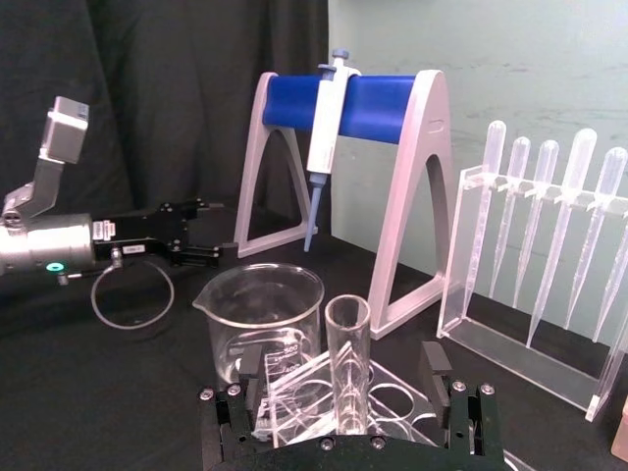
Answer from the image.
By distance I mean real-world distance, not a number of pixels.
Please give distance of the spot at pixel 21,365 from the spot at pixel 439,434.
Approx. 40.9 cm

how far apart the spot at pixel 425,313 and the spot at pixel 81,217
Approx. 40.1 cm

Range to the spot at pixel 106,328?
Approx. 44.5 cm

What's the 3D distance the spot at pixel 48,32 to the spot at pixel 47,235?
Approx. 47.2 cm

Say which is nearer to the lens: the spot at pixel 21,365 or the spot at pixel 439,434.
The spot at pixel 439,434

